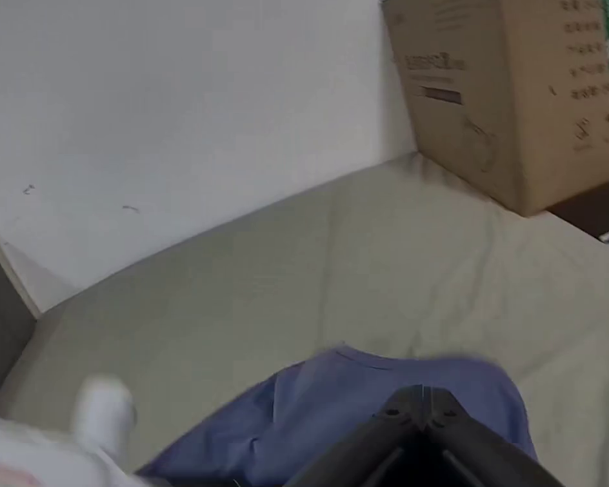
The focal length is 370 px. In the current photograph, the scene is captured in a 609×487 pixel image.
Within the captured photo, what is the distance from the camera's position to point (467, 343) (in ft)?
1.32

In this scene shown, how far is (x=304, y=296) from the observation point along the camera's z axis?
0.63 m

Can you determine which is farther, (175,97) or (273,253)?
(175,97)

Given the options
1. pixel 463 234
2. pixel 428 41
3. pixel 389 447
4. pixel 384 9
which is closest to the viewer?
pixel 389 447

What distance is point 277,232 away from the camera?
92.4 centimetres

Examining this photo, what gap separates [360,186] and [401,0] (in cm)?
51.5

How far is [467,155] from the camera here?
0.75 m

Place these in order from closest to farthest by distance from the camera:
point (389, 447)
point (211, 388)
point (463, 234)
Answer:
point (389, 447) < point (211, 388) < point (463, 234)

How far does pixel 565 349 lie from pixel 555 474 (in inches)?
6.14

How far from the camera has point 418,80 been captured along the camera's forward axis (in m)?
0.88

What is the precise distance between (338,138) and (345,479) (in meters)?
1.09

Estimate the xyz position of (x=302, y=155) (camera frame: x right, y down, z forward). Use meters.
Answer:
(-0.013, -0.263, 1.104)

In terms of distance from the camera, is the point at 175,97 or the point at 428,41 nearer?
the point at 428,41

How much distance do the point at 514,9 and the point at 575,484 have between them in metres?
0.62

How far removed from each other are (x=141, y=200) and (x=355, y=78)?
751mm

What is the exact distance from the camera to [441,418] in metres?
0.08

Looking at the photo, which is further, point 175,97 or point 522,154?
point 175,97

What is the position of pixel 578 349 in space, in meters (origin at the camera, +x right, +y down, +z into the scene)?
(0.296, 0.125, 0.317)

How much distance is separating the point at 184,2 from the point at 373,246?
0.86 metres

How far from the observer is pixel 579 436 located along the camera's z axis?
24.0cm

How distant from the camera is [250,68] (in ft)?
3.23

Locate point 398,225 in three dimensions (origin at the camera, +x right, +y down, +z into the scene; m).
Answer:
(0.188, -0.037, 0.724)

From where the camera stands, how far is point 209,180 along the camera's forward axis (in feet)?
3.64
